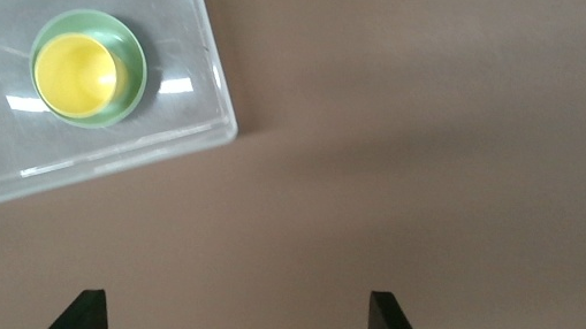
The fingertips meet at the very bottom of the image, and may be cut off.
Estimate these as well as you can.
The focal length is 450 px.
Relative to the hand, does the cup fall on the left or right? Tell me briefly.
Hmm, left.

How far should the end effector advance along its axis to be level with the cup? Roughly is fine. Answer in a sentence.
That'd be 0.29 m.

